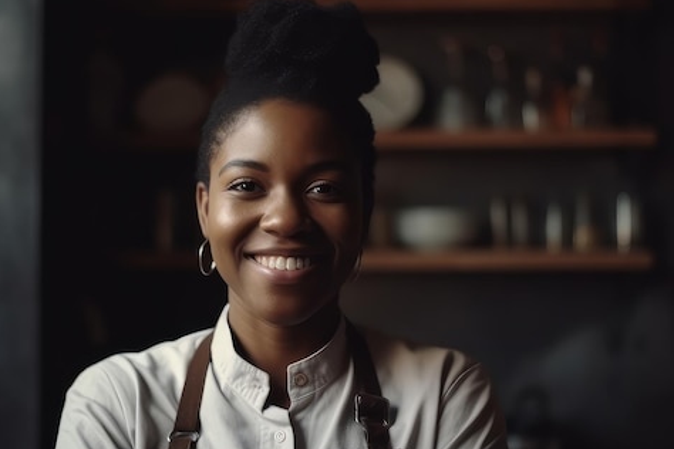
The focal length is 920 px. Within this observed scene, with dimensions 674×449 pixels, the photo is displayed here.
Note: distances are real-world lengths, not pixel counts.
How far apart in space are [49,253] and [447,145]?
144 cm

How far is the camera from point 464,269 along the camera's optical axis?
10.6 ft

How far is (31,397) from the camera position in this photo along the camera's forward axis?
2345mm

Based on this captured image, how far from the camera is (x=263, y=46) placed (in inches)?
55.5

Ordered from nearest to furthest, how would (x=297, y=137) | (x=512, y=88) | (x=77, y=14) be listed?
(x=297, y=137) < (x=77, y=14) < (x=512, y=88)

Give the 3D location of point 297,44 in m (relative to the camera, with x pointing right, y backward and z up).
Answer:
(-0.06, -1.40, 0.27)

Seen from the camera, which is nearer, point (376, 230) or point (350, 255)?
point (350, 255)

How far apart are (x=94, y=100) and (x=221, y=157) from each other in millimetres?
1913

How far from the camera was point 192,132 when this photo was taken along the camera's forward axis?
10.8 ft

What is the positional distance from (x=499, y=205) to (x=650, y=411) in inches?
36.8

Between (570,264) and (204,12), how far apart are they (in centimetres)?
158

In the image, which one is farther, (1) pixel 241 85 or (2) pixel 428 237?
(2) pixel 428 237

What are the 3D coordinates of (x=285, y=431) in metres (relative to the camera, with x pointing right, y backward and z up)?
(-0.08, -1.41, -0.32)

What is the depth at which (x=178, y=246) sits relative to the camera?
341cm

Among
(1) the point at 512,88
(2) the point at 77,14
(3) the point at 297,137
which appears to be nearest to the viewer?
(3) the point at 297,137

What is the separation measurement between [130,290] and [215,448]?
2.13m

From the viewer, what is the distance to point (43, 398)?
238 cm

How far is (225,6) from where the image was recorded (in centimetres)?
329

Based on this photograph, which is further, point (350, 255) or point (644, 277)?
point (644, 277)

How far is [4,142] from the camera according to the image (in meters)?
2.36

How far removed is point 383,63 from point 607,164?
0.91 metres

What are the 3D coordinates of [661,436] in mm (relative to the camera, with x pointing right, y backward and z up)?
(1189, -3383, -778)

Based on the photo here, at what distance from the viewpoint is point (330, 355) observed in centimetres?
148
